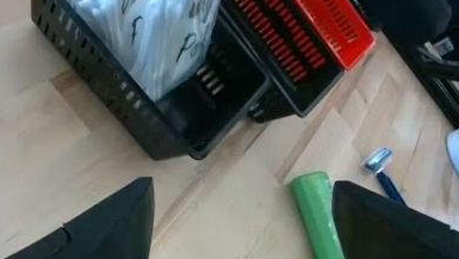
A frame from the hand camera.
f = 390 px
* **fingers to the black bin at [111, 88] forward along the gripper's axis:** 13.7 cm
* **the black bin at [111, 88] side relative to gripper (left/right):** left
